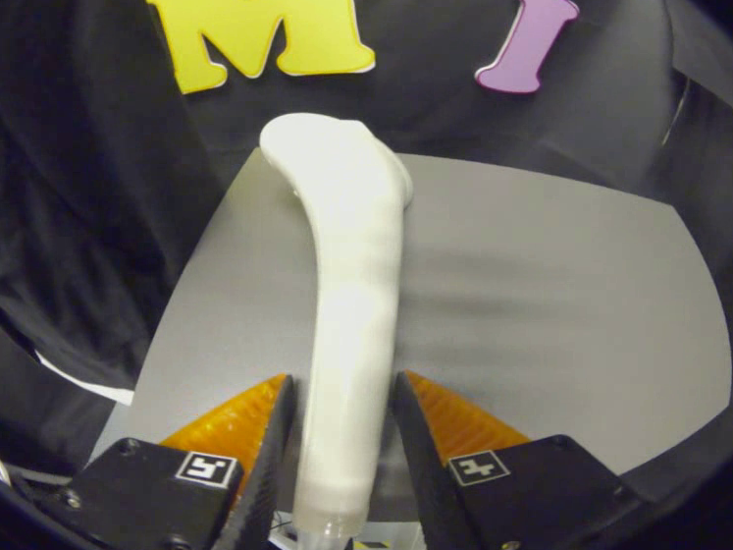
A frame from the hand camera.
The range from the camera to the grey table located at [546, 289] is 15.1 cm.
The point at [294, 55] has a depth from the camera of 36.2 cm.
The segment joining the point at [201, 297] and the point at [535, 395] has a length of 17.6 cm.
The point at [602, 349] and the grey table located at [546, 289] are 5.5 cm apart.
